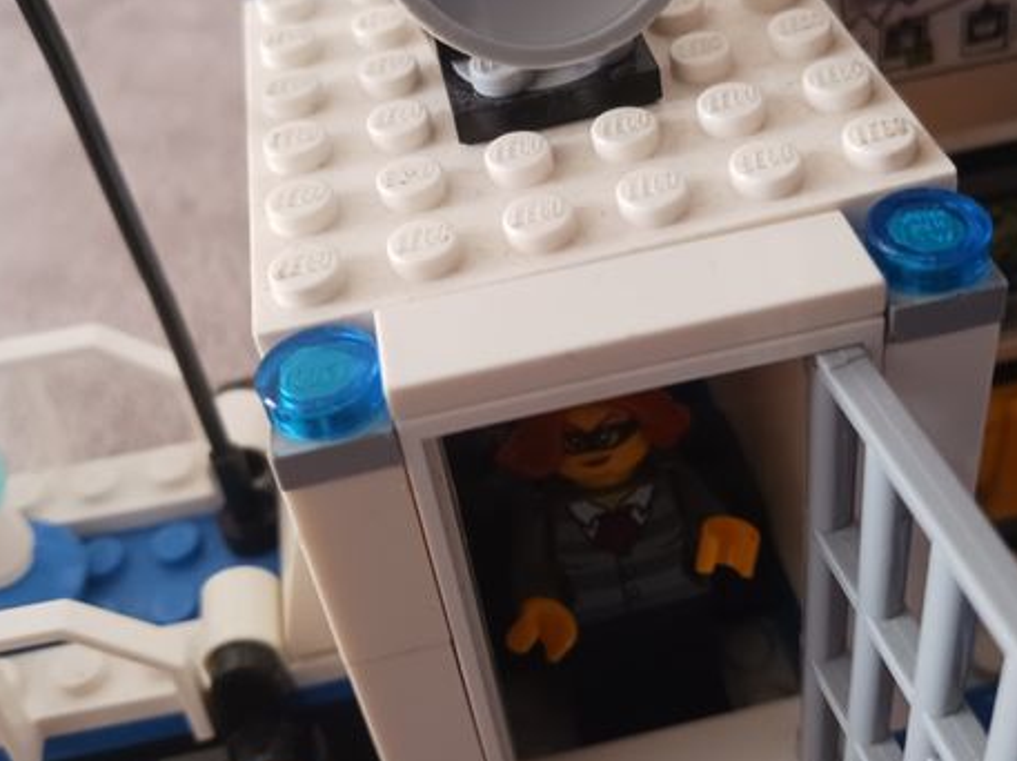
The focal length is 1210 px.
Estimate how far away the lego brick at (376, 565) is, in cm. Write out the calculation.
Edge pixels: (342, 478), (393, 656)
True size ≈ 1.3 cm
Apparent size = √((393 − 342)² + (656 − 478)²) = 185 px
Depth = focal length × true size ÷ apparent size = 1210 × 1.3 ÷ 185 = 8.5 cm
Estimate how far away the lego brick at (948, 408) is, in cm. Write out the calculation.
Edge pixels: (996, 322), (971, 493)
True size ≈ 1.3 cm
Apparent size = √((996 − 971)² + (493 − 322)²) = 173 px
Depth = focal length × true size ÷ apparent size = 1210 × 1.3 ÷ 173 = 9.1 cm
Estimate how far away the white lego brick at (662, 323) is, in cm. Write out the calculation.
Edge pixels: (384, 381), (880, 275)
True size ≈ 3.3 cm
Apparent size = √((880 − 384)² + (381 − 275)²) = 507 px
Depth = focal length × true size ÷ apparent size = 1210 × 3.3 ÷ 507 = 7.9 cm
